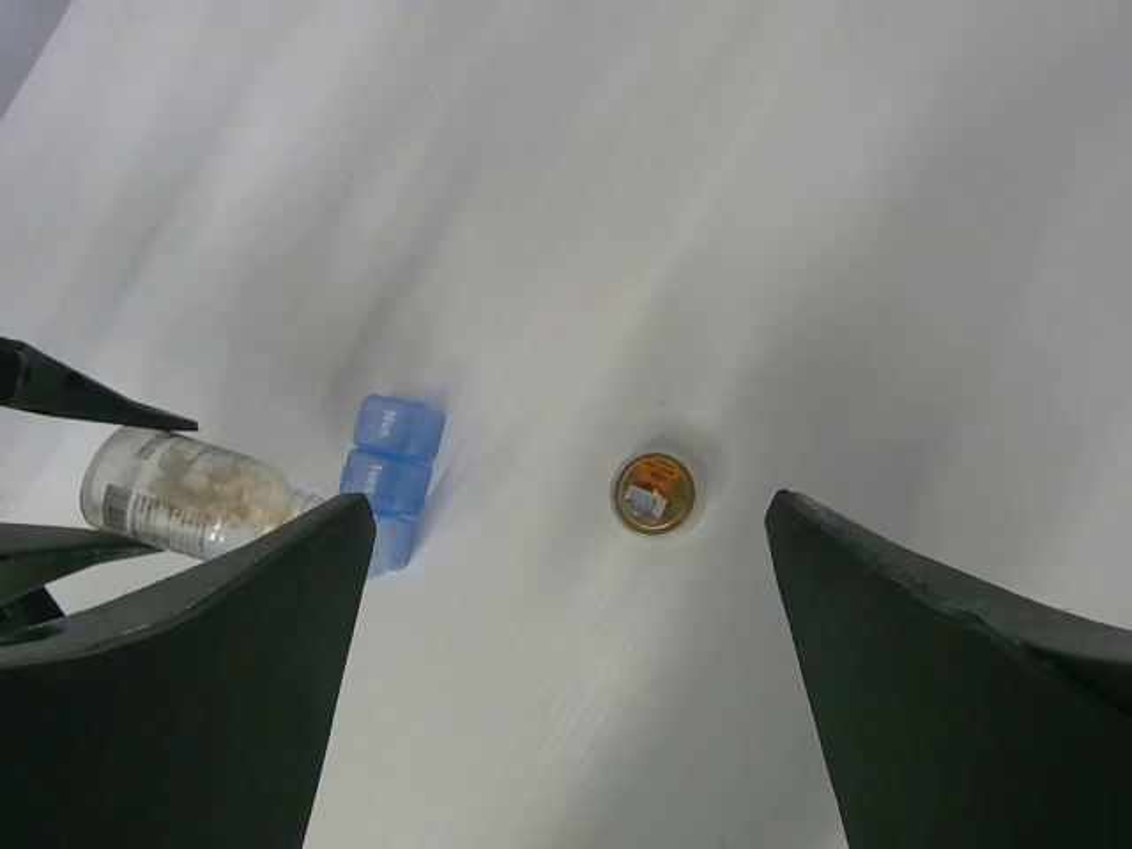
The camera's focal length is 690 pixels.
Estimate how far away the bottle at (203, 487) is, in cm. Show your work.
Real size ≈ 4.8 cm
Edge pixels: (183, 553), (216, 447)
Size in pixels = √((216 − 183)² + (553 − 447)²) = 111 px
Distance from the camera = focal length × real size / size in pixels = 690 × 4.8 / 111 = 29.8 cm
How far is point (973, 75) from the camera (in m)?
0.293
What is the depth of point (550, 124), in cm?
37.6
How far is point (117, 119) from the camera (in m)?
0.548
